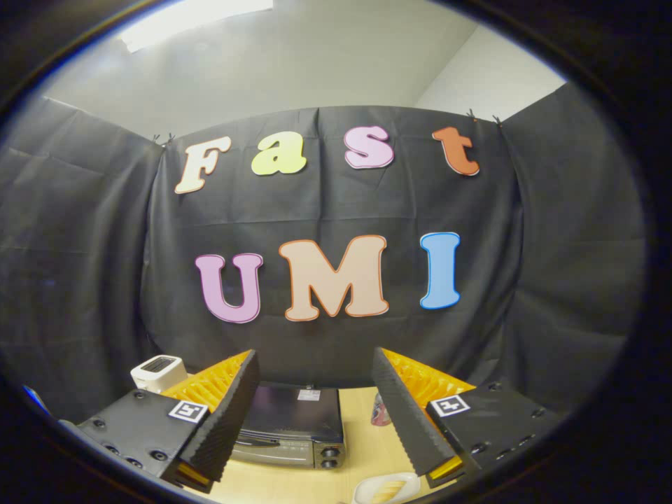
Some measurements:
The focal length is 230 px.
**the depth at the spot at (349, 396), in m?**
Somewhere near 0.666 m.

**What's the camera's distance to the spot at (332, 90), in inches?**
About 47.3 in from the camera.

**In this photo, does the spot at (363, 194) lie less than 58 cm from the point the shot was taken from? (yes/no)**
No.

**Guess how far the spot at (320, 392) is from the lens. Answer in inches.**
Roughly 18.6 in from the viewpoint.

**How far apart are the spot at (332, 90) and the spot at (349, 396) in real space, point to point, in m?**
approx 1.946 m

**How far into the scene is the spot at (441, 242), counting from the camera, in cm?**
It's 73.8 cm away.

